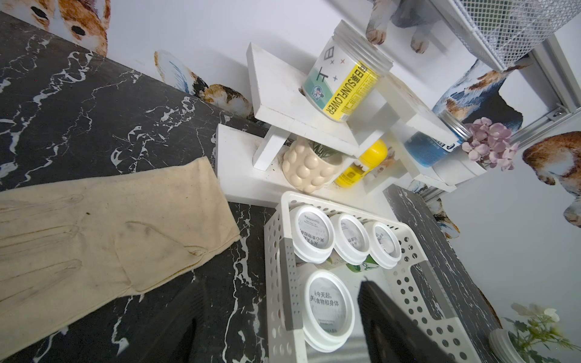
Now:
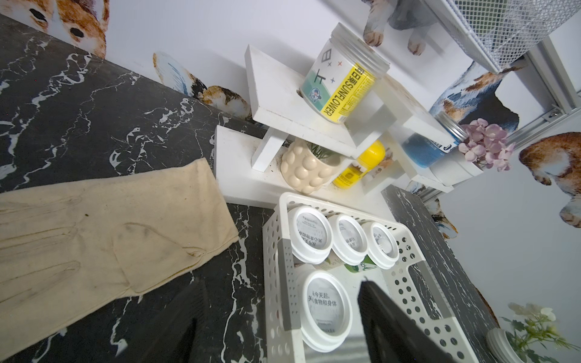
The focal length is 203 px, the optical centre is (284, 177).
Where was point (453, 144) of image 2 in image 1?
[456, 143]
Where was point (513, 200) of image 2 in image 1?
[516, 199]
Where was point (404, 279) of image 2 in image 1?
[406, 279]
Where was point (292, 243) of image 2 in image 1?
[294, 242]
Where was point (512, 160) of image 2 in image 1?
[516, 159]
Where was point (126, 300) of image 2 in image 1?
[127, 299]
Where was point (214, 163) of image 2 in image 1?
[216, 161]
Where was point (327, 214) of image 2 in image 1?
[329, 213]
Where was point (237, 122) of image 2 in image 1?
[238, 120]
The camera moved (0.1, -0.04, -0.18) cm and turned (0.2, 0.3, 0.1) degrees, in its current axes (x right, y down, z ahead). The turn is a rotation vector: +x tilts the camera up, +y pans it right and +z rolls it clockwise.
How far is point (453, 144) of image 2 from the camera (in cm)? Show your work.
In image 1: (456, 143)
Lens distortion: small
Without the rotation = (456, 143) rotated by (-0.2, -0.3, -0.1) degrees = (454, 144)
Shift in x = 454 − 453 = 1 px, too small to triangulate
Depth by eye ≈ 34.6 cm
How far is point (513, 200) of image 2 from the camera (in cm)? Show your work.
In image 1: (516, 199)
Lens distortion: small
Without the rotation = (516, 199) rotated by (-0.2, -0.3, -0.1) degrees = (514, 199)
Shift in x = 514 − 513 = 1 px, too small to triangulate
Depth by eye ≈ 61.8 cm
